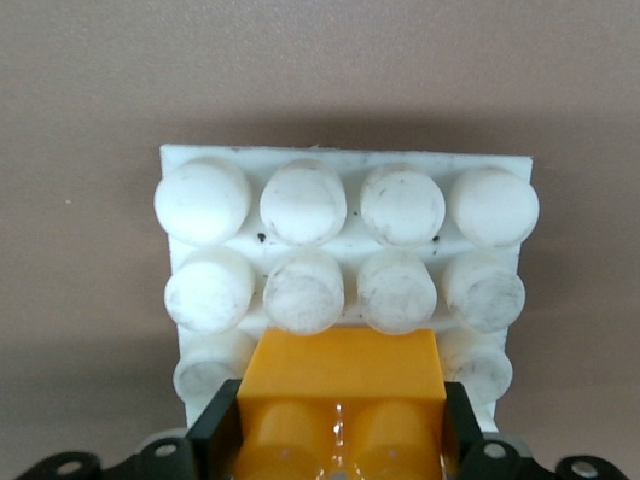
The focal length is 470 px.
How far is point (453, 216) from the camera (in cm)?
16.8
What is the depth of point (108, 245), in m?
0.17
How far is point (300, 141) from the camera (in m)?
0.17
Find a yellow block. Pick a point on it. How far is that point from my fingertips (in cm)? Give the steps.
Where the fingertips would meet: at (343, 402), depth ≈ 16.4 cm
Yellow block: at (336, 401), depth ≈ 13.6 cm
Forward = object depth - fingertip depth = 13.6 - 16.4 = -2.8 cm
Right of the fingertips ≈ 0.0 cm
Down from the fingertips ≈ -1.1 cm
Straight-line distance = √(forward² + right² + down²) = √((-2.8)² + 0.0² + (-1.1)²) = 3.0 cm
